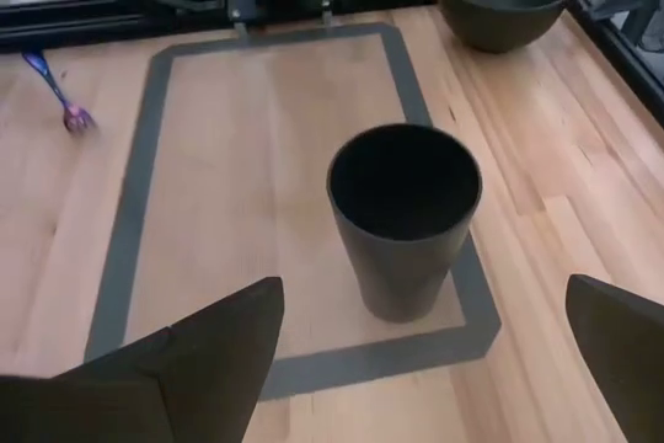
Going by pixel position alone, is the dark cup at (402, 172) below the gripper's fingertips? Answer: no
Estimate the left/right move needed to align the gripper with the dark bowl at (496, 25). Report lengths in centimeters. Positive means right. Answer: 9.7
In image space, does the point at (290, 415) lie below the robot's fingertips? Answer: yes
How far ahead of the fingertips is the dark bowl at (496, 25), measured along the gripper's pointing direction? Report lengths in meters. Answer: 0.354
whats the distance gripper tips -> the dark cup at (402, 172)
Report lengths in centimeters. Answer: 13.9
